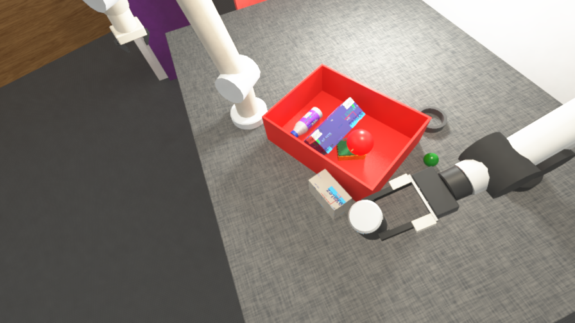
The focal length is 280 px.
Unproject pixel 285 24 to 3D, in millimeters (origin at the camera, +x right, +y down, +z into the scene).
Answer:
(-11, -653, 1309)

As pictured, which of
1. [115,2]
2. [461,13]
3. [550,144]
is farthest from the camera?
[461,13]

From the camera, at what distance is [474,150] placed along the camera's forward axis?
58.0cm

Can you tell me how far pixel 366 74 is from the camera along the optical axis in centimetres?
107.8

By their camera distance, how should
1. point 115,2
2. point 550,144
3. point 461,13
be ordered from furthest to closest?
point 461,13 → point 115,2 → point 550,144

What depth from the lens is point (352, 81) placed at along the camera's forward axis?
2.971 ft

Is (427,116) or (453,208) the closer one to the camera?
(453,208)

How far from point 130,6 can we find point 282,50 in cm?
146.7

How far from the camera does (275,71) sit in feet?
3.743

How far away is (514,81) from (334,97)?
2.089 ft

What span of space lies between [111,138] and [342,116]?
6.914 ft

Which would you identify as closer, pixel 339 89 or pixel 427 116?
pixel 427 116

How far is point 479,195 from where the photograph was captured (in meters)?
0.781

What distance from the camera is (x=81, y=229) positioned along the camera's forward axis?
1.838 m

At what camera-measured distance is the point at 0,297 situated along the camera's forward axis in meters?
1.656

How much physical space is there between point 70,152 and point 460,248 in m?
2.655

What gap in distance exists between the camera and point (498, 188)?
0.547 meters

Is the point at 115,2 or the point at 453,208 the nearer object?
the point at 453,208

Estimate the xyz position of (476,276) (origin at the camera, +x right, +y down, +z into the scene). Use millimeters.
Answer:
(463, 282, 677)

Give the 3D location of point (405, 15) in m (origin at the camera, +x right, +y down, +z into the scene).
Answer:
(0.533, -0.660, 1.248)

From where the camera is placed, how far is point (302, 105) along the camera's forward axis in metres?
1.003

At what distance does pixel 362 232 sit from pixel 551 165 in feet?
1.601

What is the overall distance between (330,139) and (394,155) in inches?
8.50
